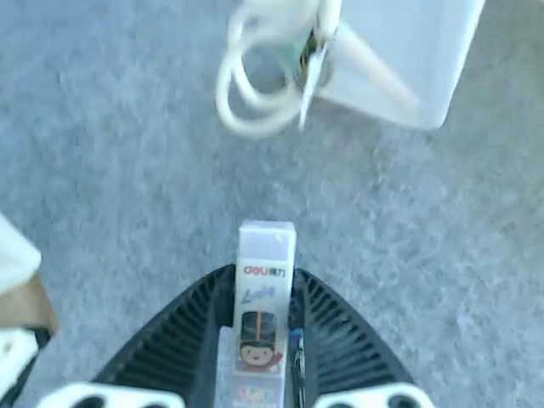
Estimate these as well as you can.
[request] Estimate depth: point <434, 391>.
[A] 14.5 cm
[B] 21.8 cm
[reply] B
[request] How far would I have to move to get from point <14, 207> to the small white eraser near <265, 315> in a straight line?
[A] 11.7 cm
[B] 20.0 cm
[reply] B
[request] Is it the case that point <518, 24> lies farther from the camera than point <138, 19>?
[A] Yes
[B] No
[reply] A
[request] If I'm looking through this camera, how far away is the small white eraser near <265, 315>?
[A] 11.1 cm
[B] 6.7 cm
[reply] A
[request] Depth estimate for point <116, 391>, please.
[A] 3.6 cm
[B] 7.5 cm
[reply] B
